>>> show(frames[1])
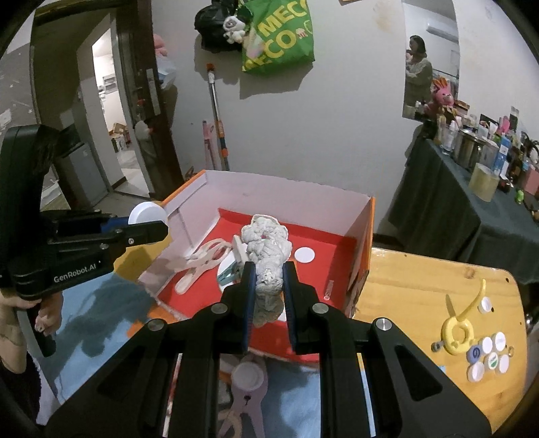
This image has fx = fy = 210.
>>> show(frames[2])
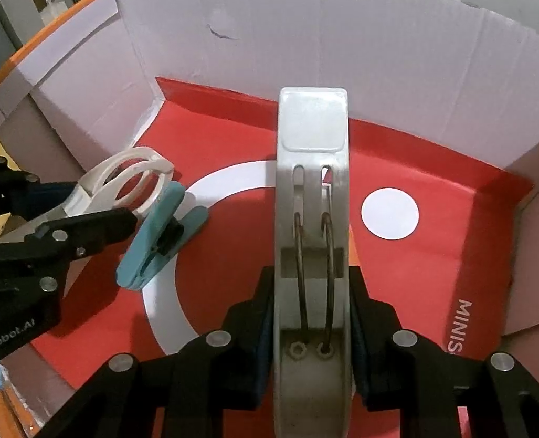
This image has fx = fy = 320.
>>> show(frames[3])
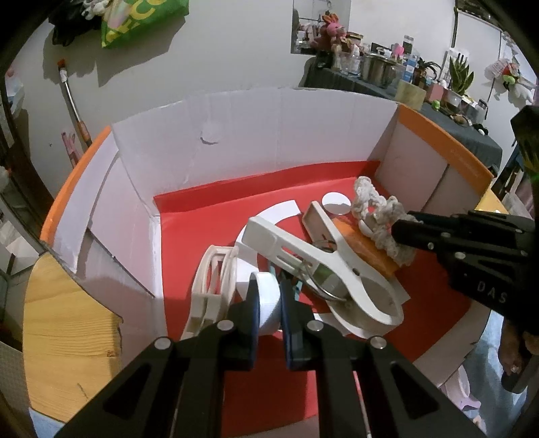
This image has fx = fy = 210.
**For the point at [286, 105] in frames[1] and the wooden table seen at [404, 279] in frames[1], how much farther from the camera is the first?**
68.2 cm

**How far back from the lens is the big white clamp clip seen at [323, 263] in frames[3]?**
12.4 cm

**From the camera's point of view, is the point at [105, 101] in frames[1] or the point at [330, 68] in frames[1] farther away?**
the point at [105, 101] in frames[1]

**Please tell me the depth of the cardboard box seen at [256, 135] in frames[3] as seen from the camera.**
16.1 cm

